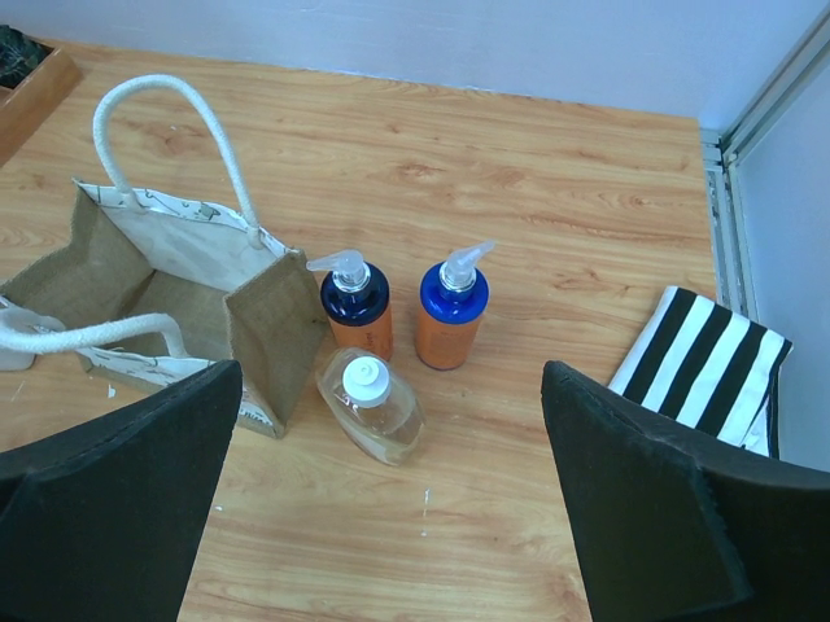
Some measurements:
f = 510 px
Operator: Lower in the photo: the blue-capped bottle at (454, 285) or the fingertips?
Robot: the fingertips
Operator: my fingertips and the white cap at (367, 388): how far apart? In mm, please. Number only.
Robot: 179
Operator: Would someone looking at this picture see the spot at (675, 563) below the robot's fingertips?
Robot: yes
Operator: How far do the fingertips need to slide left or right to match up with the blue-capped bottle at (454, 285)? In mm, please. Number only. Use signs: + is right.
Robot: 39
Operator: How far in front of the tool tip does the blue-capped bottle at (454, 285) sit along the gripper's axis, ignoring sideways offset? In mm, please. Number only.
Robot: 176
